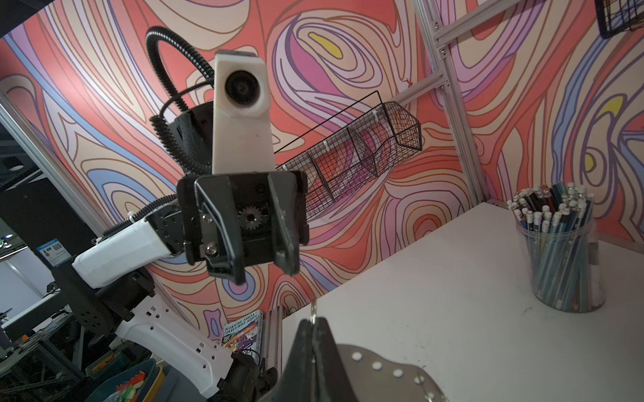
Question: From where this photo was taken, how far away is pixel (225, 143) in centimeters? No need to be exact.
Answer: 17cm

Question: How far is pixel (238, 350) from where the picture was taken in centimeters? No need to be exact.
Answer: 63cm

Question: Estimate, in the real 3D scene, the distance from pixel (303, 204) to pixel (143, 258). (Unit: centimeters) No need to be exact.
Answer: 28cm

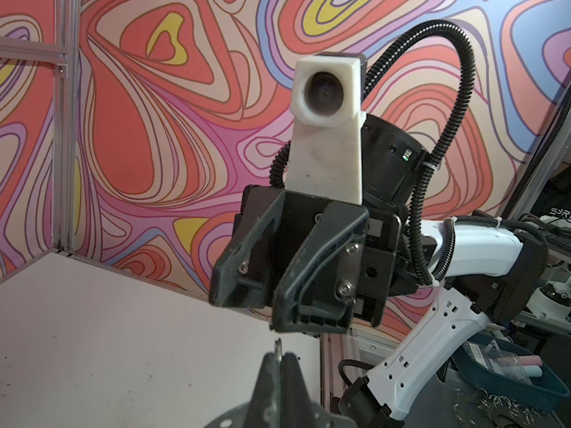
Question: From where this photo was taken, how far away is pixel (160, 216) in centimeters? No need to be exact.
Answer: 77cm

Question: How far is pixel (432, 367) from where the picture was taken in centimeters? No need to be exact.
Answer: 47cm

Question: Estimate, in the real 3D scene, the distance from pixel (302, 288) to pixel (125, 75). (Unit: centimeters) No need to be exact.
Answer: 70cm

